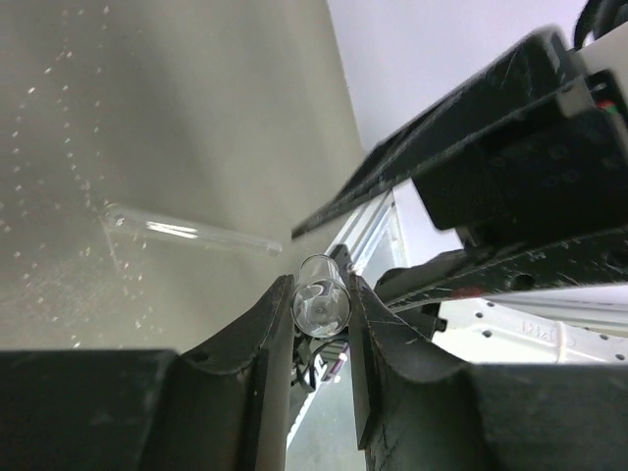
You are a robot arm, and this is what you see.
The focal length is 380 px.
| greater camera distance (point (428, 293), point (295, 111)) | Point (295, 111) |
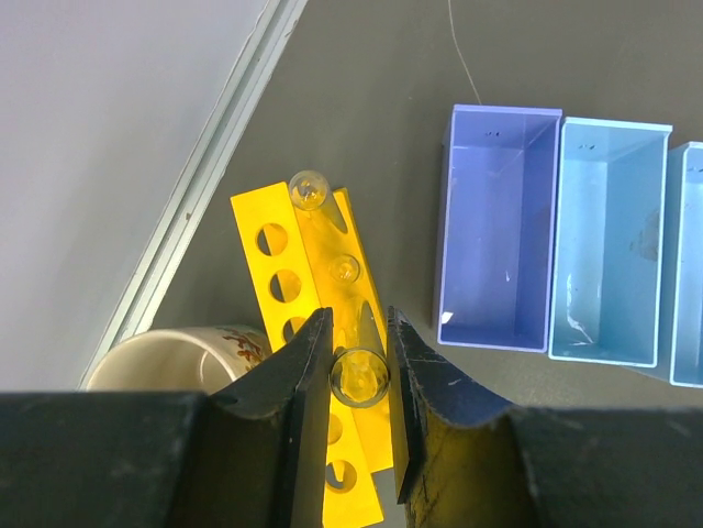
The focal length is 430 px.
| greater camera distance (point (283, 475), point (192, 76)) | Point (192, 76) |
